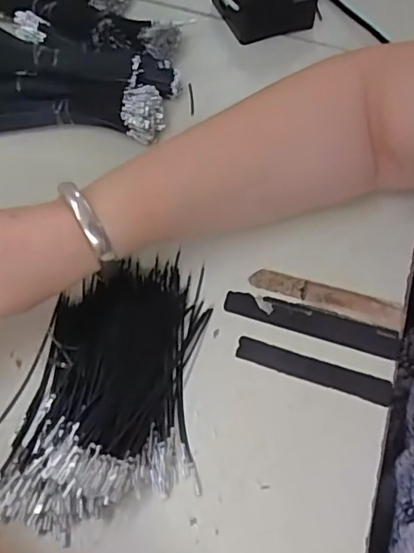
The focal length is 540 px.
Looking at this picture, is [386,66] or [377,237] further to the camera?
[377,237]

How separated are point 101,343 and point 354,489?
0.17 m

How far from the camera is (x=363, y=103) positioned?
344 millimetres

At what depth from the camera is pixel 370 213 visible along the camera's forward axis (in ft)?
1.26

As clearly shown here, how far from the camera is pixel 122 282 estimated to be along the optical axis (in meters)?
0.35

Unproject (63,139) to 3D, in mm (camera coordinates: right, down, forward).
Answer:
(-111, -107, 421)

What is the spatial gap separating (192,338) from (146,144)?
162 mm

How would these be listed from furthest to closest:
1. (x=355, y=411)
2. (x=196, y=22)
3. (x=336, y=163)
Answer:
(x=196, y=22), (x=336, y=163), (x=355, y=411)

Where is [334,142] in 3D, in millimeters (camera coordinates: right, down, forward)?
(86, -91, 351)

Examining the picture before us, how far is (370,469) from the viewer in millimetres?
305

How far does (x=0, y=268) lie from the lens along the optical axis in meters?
0.28

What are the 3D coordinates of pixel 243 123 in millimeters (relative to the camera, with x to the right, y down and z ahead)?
(24, -99, 342)

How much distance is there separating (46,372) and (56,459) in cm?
5.7

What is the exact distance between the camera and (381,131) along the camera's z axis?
13.88 inches

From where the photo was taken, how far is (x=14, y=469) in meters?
0.31

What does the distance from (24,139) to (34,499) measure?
0.26 m

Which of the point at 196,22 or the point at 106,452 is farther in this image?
the point at 196,22

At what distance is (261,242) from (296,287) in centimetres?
4.2

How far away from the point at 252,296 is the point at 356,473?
12.3 centimetres

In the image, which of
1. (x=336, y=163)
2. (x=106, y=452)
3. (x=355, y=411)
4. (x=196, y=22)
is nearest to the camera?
(x=106, y=452)

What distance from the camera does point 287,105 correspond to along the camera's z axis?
34.5 cm

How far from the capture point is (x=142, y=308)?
1.137 ft

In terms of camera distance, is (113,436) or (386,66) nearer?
(113,436)
